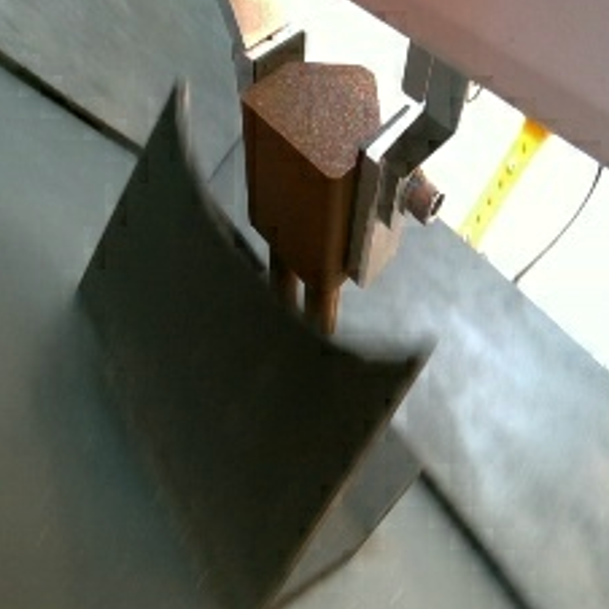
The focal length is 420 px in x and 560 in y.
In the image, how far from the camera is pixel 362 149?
106 millimetres

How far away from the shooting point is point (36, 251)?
0.540 ft

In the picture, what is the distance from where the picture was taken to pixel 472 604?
22.9 cm

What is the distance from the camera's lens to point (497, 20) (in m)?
0.066

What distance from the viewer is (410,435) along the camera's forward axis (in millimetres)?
323

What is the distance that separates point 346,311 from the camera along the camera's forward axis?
380mm

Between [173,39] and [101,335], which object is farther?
[173,39]

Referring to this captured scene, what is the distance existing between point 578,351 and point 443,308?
0.121 metres

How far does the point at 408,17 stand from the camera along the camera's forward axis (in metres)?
0.075

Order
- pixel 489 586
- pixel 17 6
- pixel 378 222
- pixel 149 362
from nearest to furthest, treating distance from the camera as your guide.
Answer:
1. pixel 378 222
2. pixel 149 362
3. pixel 489 586
4. pixel 17 6

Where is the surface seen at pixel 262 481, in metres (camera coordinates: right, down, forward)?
(-0.012, 0.036, 0.116)

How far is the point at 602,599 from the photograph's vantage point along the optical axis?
27.6 cm

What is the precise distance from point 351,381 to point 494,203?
0.458m

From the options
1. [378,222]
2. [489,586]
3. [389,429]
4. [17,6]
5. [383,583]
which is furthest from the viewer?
[17,6]

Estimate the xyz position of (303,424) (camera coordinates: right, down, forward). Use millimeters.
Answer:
(0, 24, 112)

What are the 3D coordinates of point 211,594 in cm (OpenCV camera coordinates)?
(-2.5, 5.9, 11.4)

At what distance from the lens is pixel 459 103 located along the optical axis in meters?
0.095

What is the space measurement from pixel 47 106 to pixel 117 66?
84 millimetres

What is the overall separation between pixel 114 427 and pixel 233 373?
0.042m

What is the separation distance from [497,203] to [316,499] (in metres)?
0.466

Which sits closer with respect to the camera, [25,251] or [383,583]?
[25,251]

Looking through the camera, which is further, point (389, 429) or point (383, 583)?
point (389, 429)

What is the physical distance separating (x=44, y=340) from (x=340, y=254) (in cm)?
9.8
